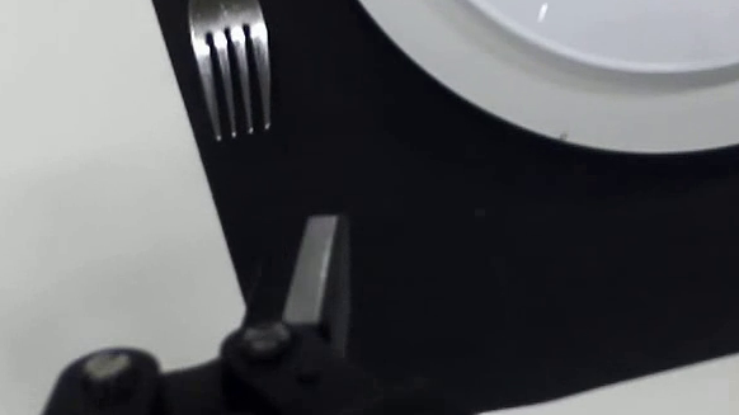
the spot at pixel (46,328) camera distance: 33.5 centimeters
point-to-point distance the spot at pixel (455,166)–the spot at pixel (46,328): 16.4 centimeters
the spot at pixel (263,64) depth estimate: 30.3 centimeters
larger camera distance the spot at pixel (116,371) or the spot at pixel (455,166): The spot at pixel (455,166)
measured depth of the spot at pixel (732,253): 31.3 centimeters
the spot at pixel (732,253) to the spot at pixel (263,64) straight line: 18.2 centimeters
